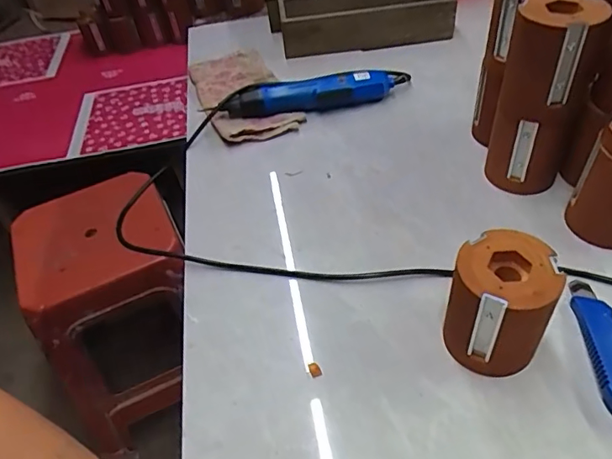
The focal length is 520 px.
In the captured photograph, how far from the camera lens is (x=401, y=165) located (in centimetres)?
65.1

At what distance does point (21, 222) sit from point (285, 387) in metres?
0.84

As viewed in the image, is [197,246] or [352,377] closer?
[352,377]

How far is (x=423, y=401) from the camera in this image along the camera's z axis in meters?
0.43

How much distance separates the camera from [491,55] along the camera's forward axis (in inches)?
23.12

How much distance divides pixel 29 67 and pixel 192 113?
53.43 inches

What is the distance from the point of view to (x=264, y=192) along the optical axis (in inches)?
24.97

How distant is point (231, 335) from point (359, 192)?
236 millimetres

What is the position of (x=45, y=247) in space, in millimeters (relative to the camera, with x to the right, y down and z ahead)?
(-507, 35, 1013)

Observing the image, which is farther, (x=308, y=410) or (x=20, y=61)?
(x=20, y=61)

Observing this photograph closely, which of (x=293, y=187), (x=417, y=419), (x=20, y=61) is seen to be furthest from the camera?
(x=20, y=61)

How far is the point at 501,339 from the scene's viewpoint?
0.42 m

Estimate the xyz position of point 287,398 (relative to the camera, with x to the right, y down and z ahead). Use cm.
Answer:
(-1.6, 14.6, 44.7)

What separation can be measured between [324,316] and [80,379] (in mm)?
734

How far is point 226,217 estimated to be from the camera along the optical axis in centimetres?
61.4

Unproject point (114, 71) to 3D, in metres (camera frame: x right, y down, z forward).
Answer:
(-0.564, -0.467, 1.532)

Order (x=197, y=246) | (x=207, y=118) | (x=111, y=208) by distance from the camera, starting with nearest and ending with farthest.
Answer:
1. (x=197, y=246)
2. (x=207, y=118)
3. (x=111, y=208)

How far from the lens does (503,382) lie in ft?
1.44

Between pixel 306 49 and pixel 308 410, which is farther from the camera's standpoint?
pixel 306 49

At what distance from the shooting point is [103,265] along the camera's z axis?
932mm

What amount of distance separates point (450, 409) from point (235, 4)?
84.2 centimetres

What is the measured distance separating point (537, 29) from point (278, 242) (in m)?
0.33

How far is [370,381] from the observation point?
45.2 centimetres
